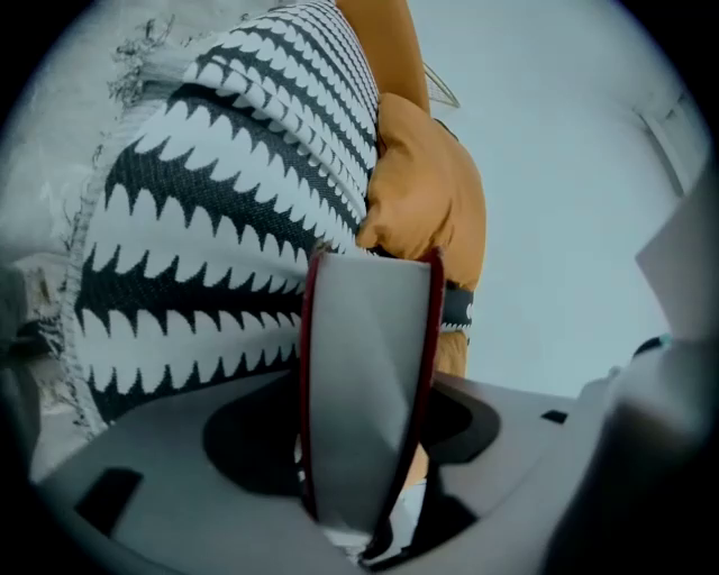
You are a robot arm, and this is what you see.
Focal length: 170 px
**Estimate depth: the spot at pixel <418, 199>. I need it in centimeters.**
26.9 cm

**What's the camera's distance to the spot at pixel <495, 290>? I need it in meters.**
0.499 m

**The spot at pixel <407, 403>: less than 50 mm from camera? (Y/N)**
N

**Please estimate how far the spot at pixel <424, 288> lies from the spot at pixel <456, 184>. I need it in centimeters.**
38.4 cm

